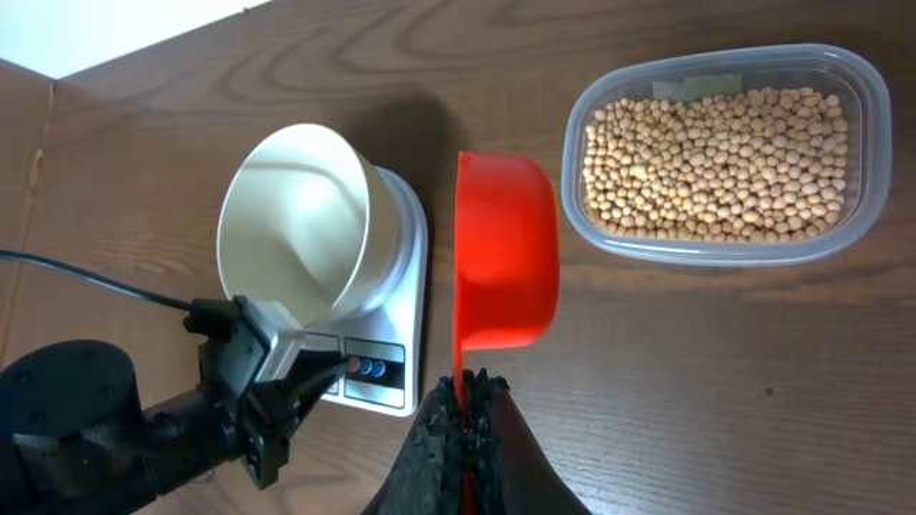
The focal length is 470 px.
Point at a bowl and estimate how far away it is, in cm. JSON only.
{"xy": [822, 66], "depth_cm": 24.4}
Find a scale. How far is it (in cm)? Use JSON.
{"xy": [374, 335], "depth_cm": 41.0}
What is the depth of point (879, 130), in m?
0.226
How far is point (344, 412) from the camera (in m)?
0.439
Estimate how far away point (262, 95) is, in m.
0.564
